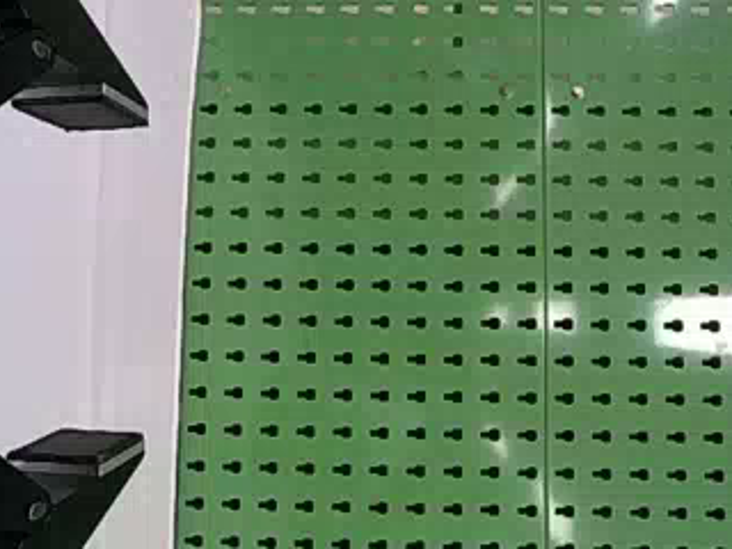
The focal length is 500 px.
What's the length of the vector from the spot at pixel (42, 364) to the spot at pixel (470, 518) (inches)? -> 22.2 in.
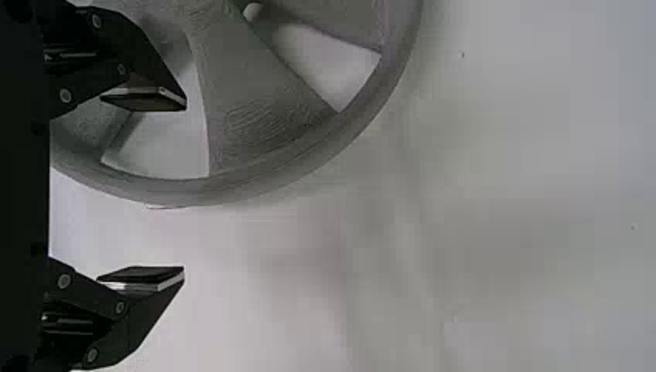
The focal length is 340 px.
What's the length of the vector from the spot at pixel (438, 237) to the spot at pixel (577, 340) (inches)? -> 4.4 in.
